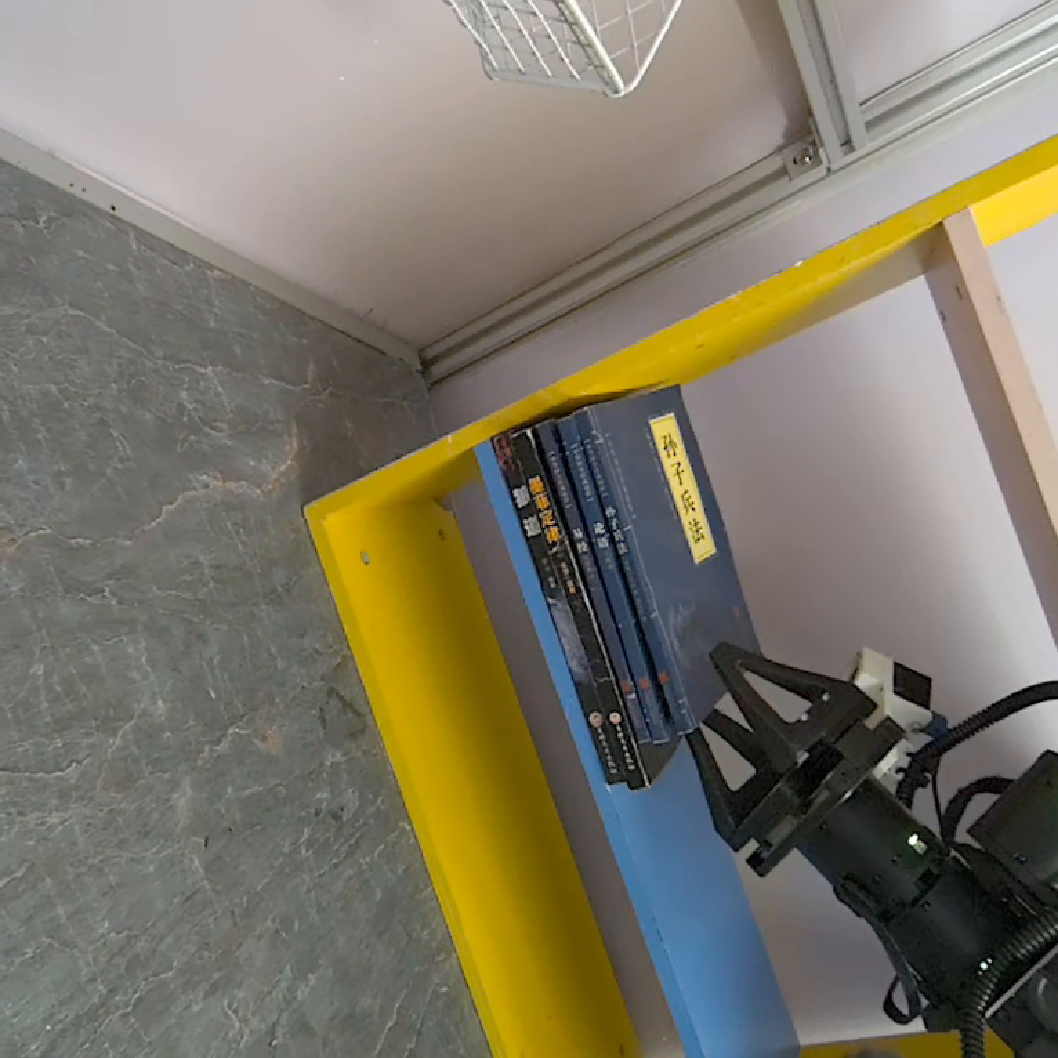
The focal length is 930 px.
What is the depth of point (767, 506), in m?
0.737
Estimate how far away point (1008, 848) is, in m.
0.454
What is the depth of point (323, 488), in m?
0.662
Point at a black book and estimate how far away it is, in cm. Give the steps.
Pixel: (586, 496)
Edges: (563, 416), (660, 743)
Size in pixels = √((660 - 563)² + (743 - 416)²) = 341 px
True size ≈ 18.4 cm
Distance = focal length · true size / size in pixels = 930 · 18.4 / 341 = 50.2 cm
